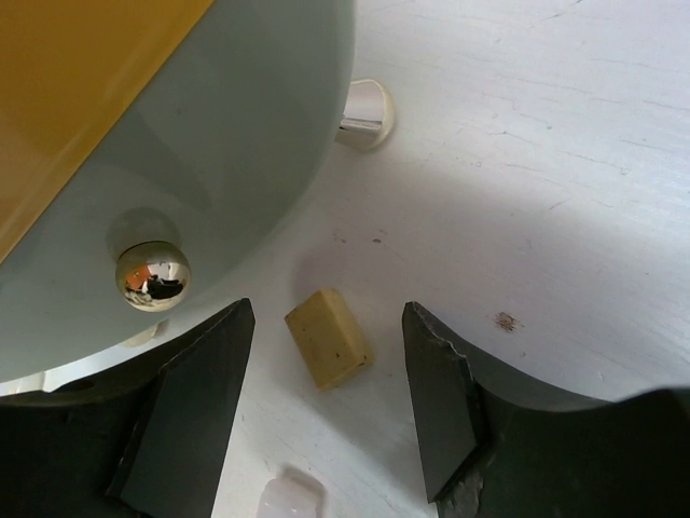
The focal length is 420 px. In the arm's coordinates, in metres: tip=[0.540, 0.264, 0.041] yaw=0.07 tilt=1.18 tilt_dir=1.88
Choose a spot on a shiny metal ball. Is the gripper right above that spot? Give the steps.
Shiny metal ball: at (152, 272)
Spot straight below the gripper: (336, 314)
Gap right in the image ≈ -0.015 m
Gap up in the image ≈ 0.005 m
Image right, in the arm's axes = (cos(yaw), sin(yaw)) = (cos(0.07), sin(0.07)) = (0.998, 0.070)
Image up, in the arm's axes = (-sin(yaw), cos(yaw)) = (-0.070, 0.998)
Move = gap right × image right + gap up × image up = -0.015 × (0.998, 0.070) + 0.005 × (-0.070, 0.998) = (-0.015, 0.004) m
Target = tip + move = (0.540, 0.264) + (-0.015, 0.004) = (0.525, 0.268) m
Length of the move = √((-0.015)² + 0.004²) = 0.016 m
Lined up (within 0.02 m)? 0.016 < 0.02, so yes
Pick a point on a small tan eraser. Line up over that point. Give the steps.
Small tan eraser: at (336, 351)
Spot straight below the gripper: (336, 314)
Gap right in the image ≈ 0.000 m
Gap up in the image ≈ -0.013 m
Image right, in the arm's axes = (cos(yaw), sin(yaw)) = (cos(0.07), sin(0.07)) = (0.998, 0.070)
Image up, in the arm's axes = (-sin(yaw), cos(yaw)) = (-0.070, 0.998)
Move = gap right × image right + gap up × image up = 0.000 × (0.998, 0.070) + (-0.013) × (-0.070, 0.998) = (0.001, -0.013) m
Target = tip + move = (0.540, 0.264) + (0.001, -0.013) = (0.541, 0.251) m
Length of the move = √(0.001² + (-0.013)²) = 0.013 m
Already lined up (within 0.02 m)? 0.013 < 0.02, so yes
